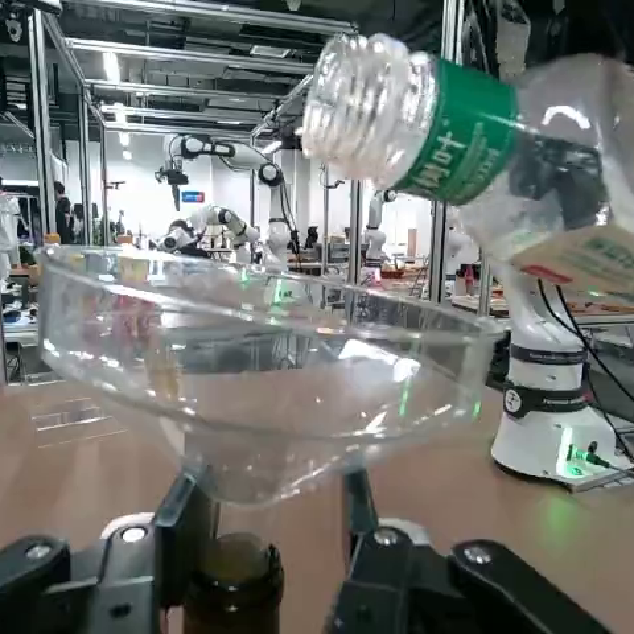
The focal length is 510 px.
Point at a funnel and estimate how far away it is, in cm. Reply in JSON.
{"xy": [278, 379], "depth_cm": 10.7}
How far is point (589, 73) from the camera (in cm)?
27.0
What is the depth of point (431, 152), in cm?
27.6
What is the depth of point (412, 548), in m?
0.10
